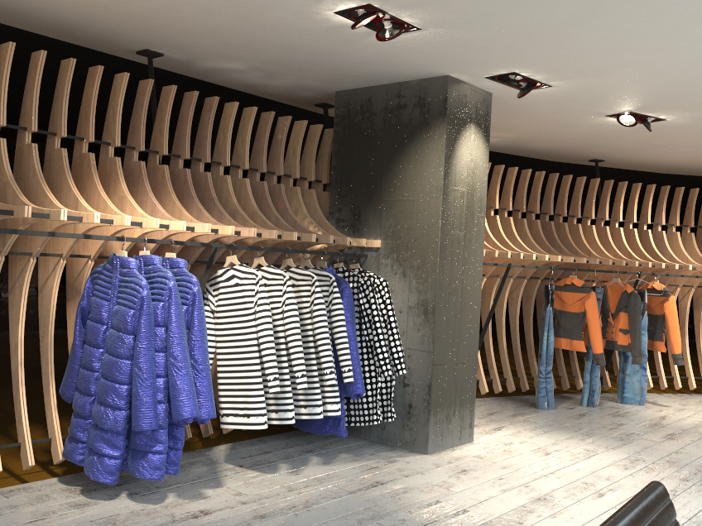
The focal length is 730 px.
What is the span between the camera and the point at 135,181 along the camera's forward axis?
493cm

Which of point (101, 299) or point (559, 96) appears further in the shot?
point (559, 96)

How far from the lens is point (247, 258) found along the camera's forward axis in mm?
5550

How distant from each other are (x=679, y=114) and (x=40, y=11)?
16.3 ft

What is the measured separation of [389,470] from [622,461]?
1837mm

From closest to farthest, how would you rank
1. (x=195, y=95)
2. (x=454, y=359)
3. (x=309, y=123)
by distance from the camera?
(x=195, y=95) < (x=454, y=359) < (x=309, y=123)

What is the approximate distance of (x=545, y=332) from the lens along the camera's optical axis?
24.1 ft

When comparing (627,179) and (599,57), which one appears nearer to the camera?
(599,57)

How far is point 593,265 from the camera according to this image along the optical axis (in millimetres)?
8138

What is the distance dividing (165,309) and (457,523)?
6.40ft

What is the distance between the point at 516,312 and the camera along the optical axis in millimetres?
8088

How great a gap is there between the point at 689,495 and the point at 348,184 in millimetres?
3305

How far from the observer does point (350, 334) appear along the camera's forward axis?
16.8 feet

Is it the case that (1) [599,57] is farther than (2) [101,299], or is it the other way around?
(1) [599,57]

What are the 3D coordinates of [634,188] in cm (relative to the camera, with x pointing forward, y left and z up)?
(872, -340, 90)

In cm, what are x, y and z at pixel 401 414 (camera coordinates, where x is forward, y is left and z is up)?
(551, -38, -114)

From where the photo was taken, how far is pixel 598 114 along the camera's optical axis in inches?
250

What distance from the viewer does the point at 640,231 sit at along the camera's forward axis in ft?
29.2

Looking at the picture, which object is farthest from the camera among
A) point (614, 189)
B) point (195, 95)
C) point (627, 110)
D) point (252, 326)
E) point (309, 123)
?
point (614, 189)

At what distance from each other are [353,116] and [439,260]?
1449mm

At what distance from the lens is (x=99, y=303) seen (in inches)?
163

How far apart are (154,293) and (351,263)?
6.95ft

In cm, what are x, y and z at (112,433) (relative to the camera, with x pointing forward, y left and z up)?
(400, 129, -92)
